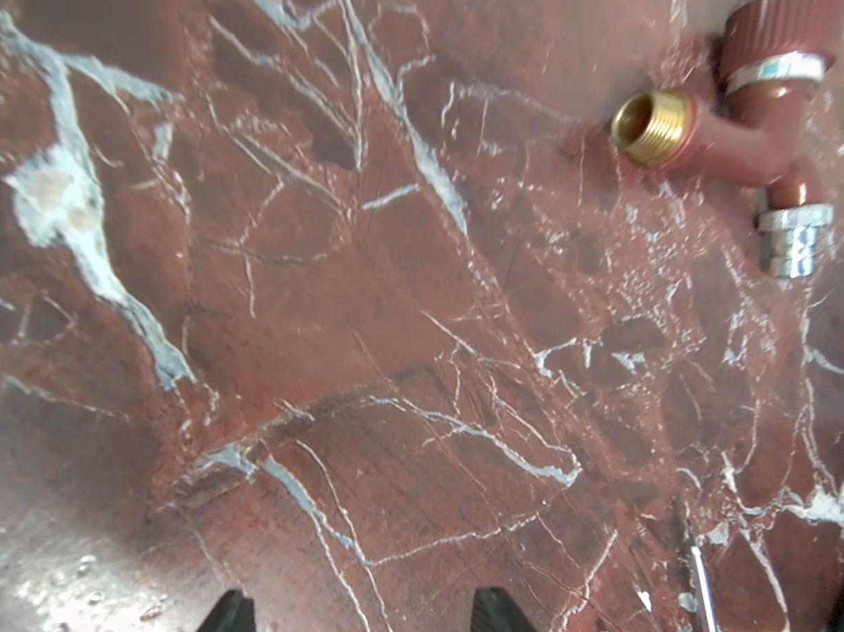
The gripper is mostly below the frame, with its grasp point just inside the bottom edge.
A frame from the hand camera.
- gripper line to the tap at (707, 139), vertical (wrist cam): Up: 0.074 meters
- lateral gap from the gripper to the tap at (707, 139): Right: 0.128 meters
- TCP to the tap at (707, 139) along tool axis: 0.123 meters
